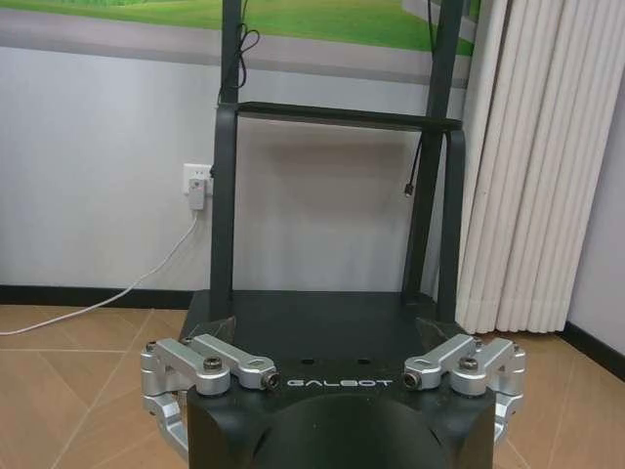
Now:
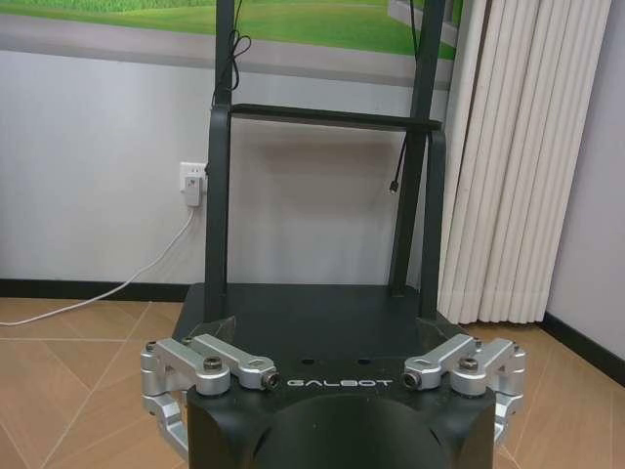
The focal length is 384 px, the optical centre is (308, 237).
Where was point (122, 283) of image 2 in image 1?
[124, 290]
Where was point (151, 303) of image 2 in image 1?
[154, 310]
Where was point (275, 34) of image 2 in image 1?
[285, 29]
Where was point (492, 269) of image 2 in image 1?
[511, 276]
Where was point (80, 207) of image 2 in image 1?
[80, 210]
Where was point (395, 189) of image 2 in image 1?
[409, 192]
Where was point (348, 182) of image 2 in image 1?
[359, 184]
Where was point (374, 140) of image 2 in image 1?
[387, 140]
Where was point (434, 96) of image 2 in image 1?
[451, 94]
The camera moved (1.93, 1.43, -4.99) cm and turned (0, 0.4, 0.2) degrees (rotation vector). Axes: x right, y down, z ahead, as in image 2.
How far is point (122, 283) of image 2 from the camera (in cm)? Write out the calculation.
Match in image 1: (124, 290)
Lens distortion: small
Corrected for the turn = (124, 290) rotated by (0, -0.4, -0.2) degrees = (121, 291)
Parallax in y = 291 − 283 = 8 px, too small to triangulate
Depth by eye ≈ 115.5 cm
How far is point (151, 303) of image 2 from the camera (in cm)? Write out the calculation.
Match in image 1: (154, 310)
Lens distortion: small
Corrected for the turn = (154, 310) rotated by (0, -0.4, -0.2) degrees = (151, 311)
Parallax in y = 311 − 303 = 8 px, too small to triangulate
Depth by eye ≈ 116.7 cm
